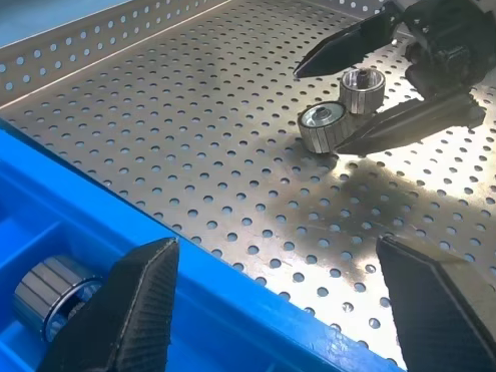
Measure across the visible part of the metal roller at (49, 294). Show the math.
Real size ≈ 3.1 cm
Endpoints: (23, 324), (78, 263)
Apparent size = √((78 − 23)² + (324 − 263)²) = 82 px
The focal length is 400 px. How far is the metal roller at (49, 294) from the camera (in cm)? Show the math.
Depth = focal length × real size ÷ apparent size = 400 × 3.1 ÷ 82 = 15.1 cm
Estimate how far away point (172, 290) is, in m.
0.097
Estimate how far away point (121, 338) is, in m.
0.063
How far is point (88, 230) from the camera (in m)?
0.164
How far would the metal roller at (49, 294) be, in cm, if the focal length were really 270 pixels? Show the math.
Depth = focal length × real size ÷ apparent size = 270 × 3.1 ÷ 82 = 10.2 cm
